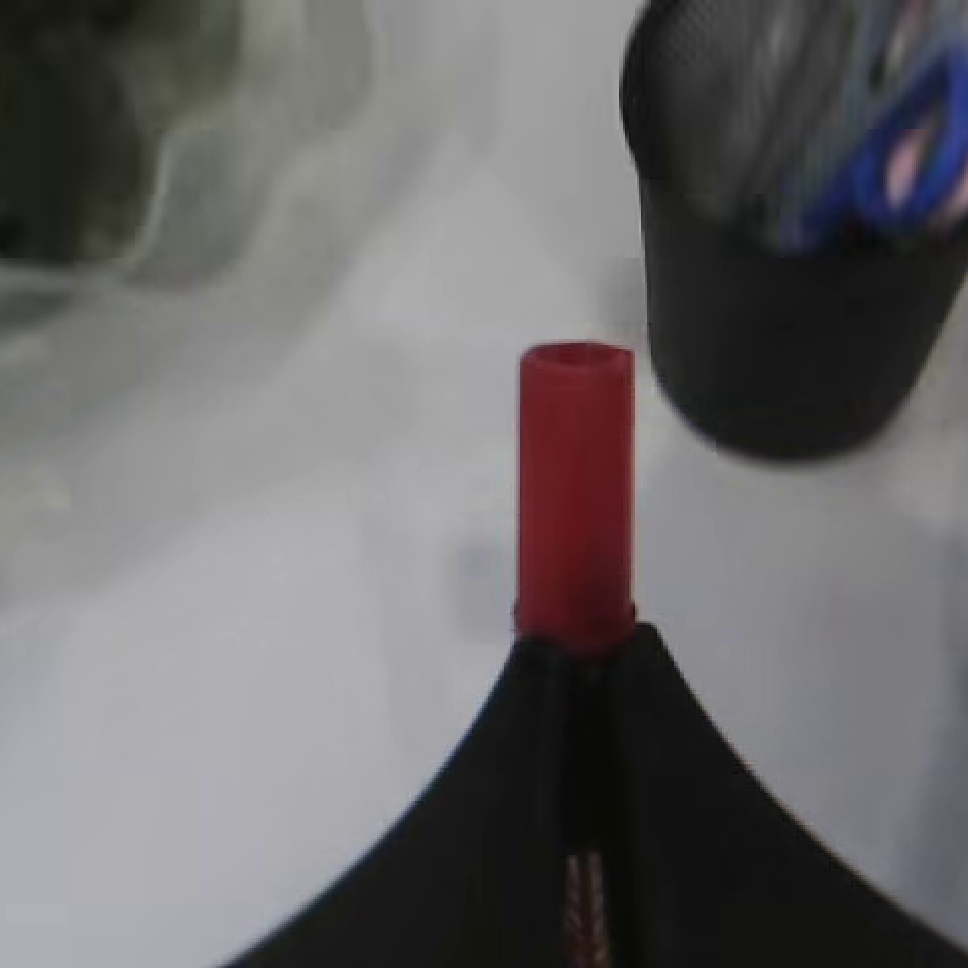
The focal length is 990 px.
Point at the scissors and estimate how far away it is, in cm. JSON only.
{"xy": [910, 142], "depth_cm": 19.8}
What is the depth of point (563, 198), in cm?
31.6
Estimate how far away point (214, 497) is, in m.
0.295
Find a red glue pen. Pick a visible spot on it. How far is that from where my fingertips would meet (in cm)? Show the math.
Where the fingertips would meet: pixel (581, 652), depth: about 12.1 cm
Red glue pen: pixel (579, 487), depth: about 9.8 cm
Ahead = object depth - fingertip depth = 9.8 - 12.1 = -2.3 cm
Right of the fingertips: about 0.0 cm
Down from the fingertips: about -2.1 cm
Straight-line distance = sqrt(ahead^2 + right^2 + down^2) = sqrt((-2.3)^2 + 0.0^2 + (-2.1)^2) = 3.1 cm
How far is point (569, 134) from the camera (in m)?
0.324
